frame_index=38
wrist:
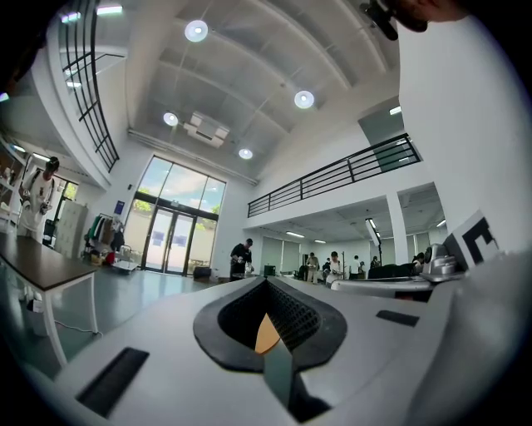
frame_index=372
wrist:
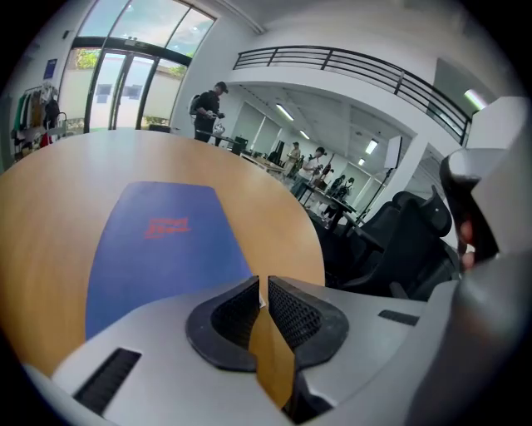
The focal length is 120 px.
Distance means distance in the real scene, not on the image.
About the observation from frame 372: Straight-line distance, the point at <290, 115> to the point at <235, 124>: 6.7 ft.
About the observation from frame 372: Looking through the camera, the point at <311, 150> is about 18.0 ft away.
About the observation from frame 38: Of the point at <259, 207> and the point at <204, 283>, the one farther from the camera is the point at <259, 207>.
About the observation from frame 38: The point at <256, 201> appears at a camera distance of 17.2 ft.
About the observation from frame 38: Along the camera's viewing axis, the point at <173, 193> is 13.0 ft out.
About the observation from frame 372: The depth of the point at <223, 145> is 13.7 ft.
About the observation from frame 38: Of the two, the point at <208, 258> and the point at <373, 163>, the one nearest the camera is the point at <373, 163>.
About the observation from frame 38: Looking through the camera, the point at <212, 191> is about 16.2 ft away.
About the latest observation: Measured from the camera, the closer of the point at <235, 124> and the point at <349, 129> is the point at <349, 129>.
